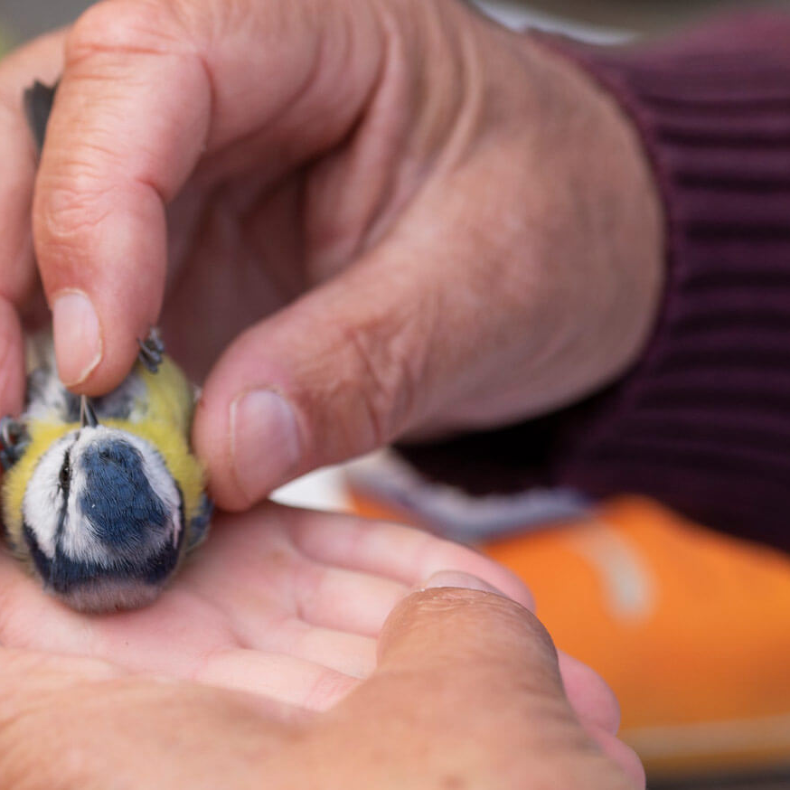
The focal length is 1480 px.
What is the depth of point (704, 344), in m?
0.279
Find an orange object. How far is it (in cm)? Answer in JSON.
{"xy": [744, 644], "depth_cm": 33.6}
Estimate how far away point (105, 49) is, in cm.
21.4
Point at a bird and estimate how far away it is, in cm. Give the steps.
Pixel: (99, 467)
Edges: (48, 88), (121, 608)
Size in pixels = sqrt((121 - 48)**2 + (608 - 88)**2) = 525 px
Real size ~ 7.3 cm
Depth = focal length * real size / size in pixels = 1480 * 7.3 / 525 = 20.6 cm
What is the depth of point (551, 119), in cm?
25.6
